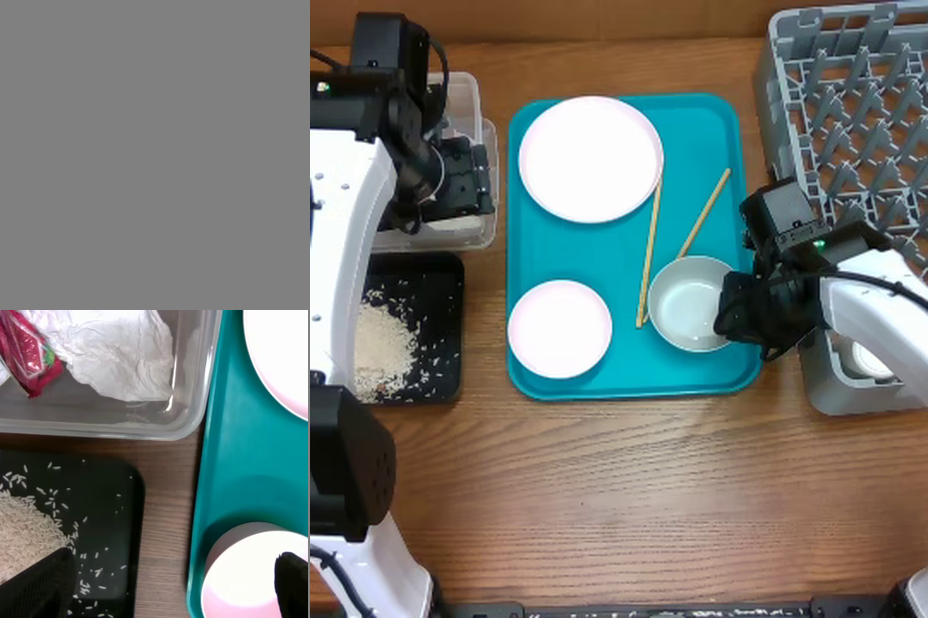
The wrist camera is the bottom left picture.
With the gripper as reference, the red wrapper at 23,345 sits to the left.
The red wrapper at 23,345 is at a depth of 0.197 meters.
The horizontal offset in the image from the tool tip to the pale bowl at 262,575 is 0.089 meters to the right.
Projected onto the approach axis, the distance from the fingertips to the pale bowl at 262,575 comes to 0.136 meters.
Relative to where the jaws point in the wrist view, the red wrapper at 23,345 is 0.062 meters up.
